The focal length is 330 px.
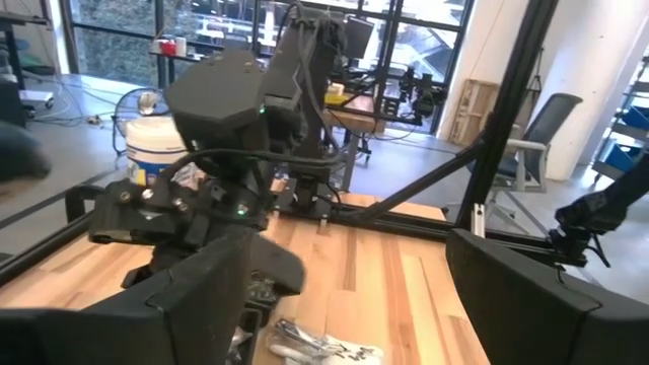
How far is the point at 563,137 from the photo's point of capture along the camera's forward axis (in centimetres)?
371.7

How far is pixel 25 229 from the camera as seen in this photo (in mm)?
1963

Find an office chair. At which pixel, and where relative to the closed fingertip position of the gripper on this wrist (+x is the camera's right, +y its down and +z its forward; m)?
[527,161], offset (1.454, -0.194, 2.263)

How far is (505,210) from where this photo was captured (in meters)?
2.88

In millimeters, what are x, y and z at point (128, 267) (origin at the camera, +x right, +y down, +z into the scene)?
(-320, 131, 525)

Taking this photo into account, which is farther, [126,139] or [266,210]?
[126,139]

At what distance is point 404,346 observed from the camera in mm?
463

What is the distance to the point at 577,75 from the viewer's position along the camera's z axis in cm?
353.7

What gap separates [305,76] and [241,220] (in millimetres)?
211

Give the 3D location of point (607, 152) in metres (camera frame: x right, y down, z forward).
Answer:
(3.194, -0.376, 3.687)

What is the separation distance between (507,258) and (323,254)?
0.57m

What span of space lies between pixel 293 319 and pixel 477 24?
4.69 meters

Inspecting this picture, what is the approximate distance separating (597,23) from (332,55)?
14.039 ft

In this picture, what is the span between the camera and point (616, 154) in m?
3.61

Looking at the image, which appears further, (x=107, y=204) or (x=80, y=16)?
(x=80, y=16)

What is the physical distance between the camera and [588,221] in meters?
0.69

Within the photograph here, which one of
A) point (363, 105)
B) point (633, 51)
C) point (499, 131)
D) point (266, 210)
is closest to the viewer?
point (266, 210)

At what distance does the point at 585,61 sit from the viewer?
11.433ft
